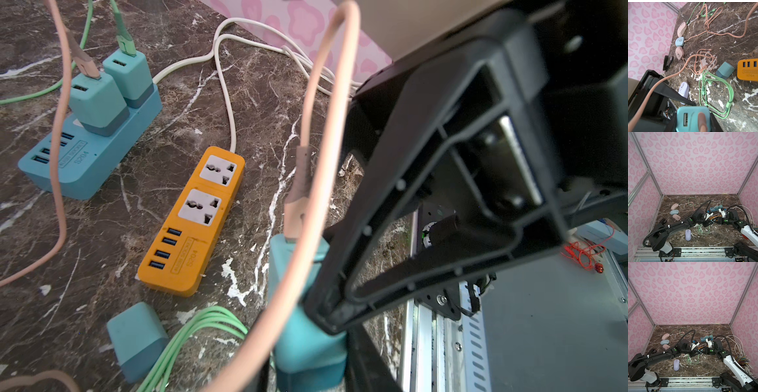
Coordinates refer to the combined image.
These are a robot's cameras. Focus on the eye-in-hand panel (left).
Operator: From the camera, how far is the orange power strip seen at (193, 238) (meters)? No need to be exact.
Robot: 0.22 m.
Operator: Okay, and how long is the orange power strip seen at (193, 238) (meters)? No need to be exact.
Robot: 0.16 m.
